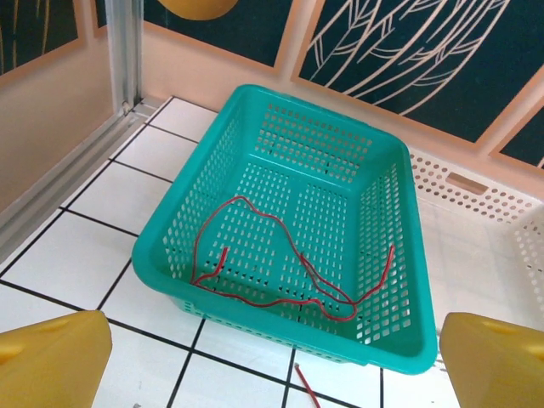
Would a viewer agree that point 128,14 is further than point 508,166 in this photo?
No

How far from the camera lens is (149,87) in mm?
602

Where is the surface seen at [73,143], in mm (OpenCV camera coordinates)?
(-294, -94, 498)

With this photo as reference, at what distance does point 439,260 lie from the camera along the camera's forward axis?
49.7cm

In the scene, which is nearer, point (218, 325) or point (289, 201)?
point (218, 325)

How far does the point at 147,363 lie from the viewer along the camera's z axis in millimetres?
306

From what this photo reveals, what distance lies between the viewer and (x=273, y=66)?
530 mm

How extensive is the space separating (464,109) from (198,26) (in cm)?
42.7

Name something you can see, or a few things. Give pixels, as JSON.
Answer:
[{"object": "teal perforated plastic basket", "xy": [307, 100]}]

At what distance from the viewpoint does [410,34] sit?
1.507ft

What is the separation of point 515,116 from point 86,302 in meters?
0.622

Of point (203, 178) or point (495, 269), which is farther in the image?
point (495, 269)

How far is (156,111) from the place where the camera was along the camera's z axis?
555 mm

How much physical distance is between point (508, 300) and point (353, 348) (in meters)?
0.359

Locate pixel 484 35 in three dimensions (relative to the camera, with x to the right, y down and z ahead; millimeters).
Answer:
(285, -227, 442)

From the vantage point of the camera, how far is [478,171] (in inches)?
22.62

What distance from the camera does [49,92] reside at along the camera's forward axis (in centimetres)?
42.5

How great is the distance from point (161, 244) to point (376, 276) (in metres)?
0.241
